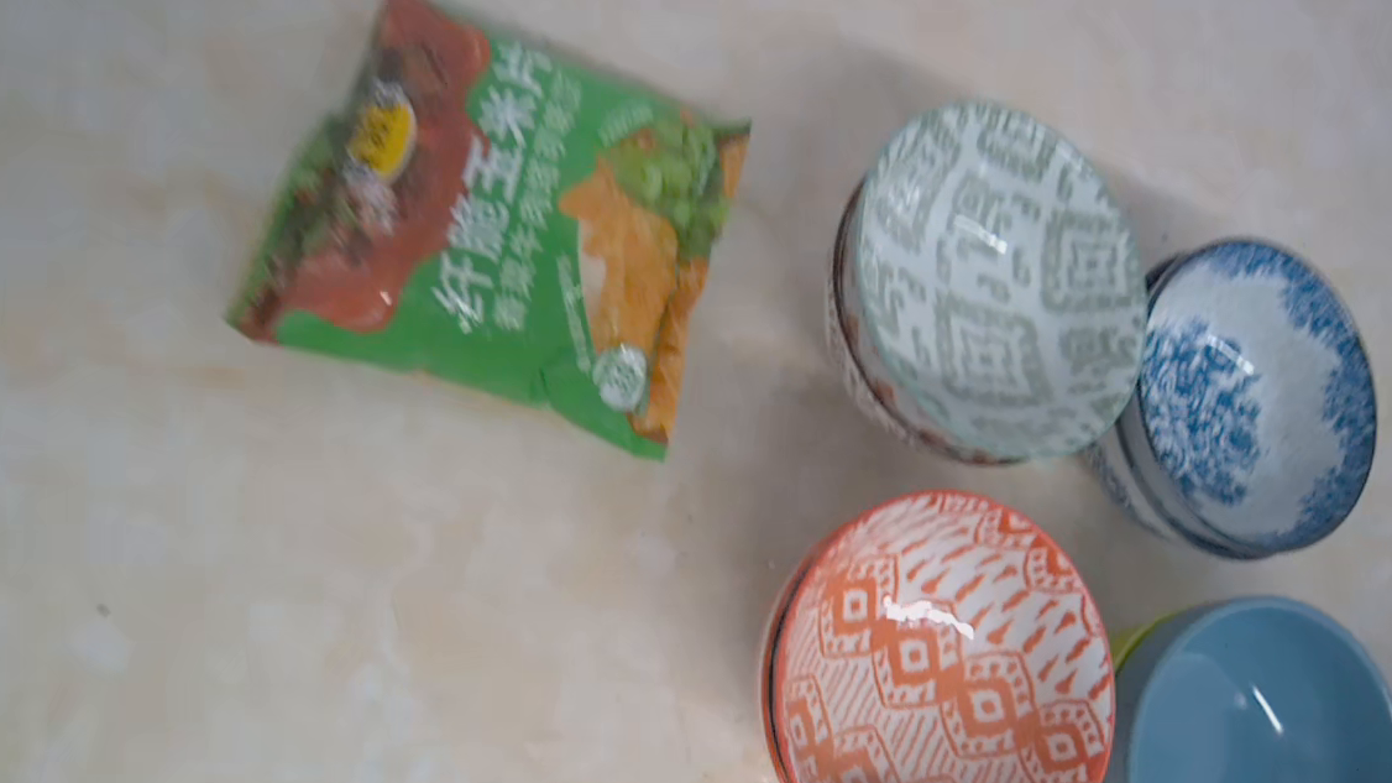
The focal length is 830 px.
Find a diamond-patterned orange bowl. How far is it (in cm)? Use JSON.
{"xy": [947, 679], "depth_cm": 28.2}
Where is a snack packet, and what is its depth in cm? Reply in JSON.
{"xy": [502, 210], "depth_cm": 26.1}
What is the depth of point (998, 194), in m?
0.310
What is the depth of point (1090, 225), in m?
0.304
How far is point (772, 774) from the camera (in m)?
0.306
